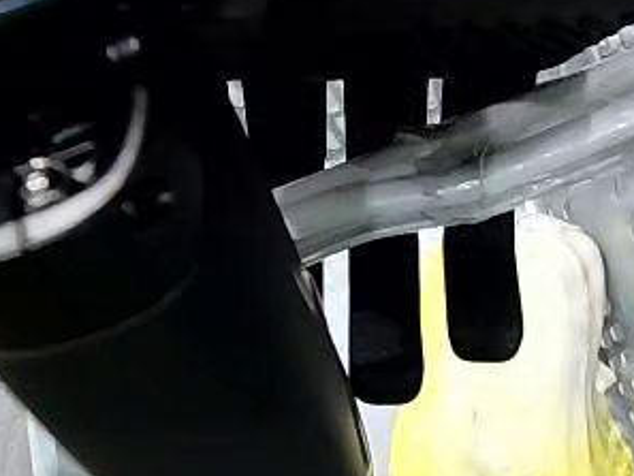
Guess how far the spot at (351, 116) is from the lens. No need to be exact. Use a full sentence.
The picture puts the spot at (351, 116) at a depth of 10 centimeters.
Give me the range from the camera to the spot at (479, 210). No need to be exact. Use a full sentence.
From the lens, the spot at (479, 210) is about 10 centimeters away.
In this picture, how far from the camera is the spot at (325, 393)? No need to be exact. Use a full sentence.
Looking through the camera, the spot at (325, 393) is about 7 centimeters away.
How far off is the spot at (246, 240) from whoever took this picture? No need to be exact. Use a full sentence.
From the viewpoint of this photo, the spot at (246, 240) is 6 centimeters away.
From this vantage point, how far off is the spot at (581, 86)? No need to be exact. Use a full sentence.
Seen from the camera, the spot at (581, 86) lies at a depth of 10 centimeters.
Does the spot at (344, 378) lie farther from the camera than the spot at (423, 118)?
No.
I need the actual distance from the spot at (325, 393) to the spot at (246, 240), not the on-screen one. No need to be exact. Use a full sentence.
The segment joining the spot at (325, 393) and the spot at (246, 240) has a length of 2 centimeters.
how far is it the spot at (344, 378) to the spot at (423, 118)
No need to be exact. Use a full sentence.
distance from the spot at (344, 378) to the spot at (423, 118) is roughly 4 centimeters
